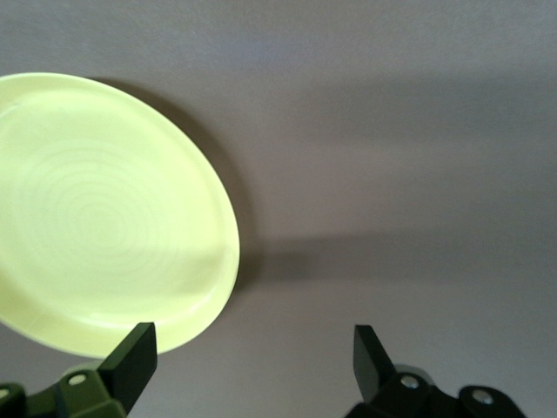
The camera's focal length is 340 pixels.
<question>Estimate the distance between the camera and point [293, 16].</question>
<answer>0.164 m</answer>
<question>is point [425, 41] further away than 0.2 m from cam
(Y/N)</question>
<answer>N</answer>
<question>how far away is point [265, 131] from the camera in this shot</question>
<answer>0.186 m</answer>
<question>How far is point [425, 41] away from point [47, 378]?</question>
<answer>0.353 m</answer>
<question>Estimate the depth separation of point [47, 378] relative to point [77, 43].</question>
<answer>0.096 m</answer>
<question>How much distance separates the camera from point [28, 380]?</question>
<answer>0.269 m</answer>
<question>Depth estimate for point [89, 290], please.</question>
<answer>0.229 m</answer>
<question>Estimate the distance that separates point [28, 380] and point [293, 16].</question>
<answer>0.329 m</answer>
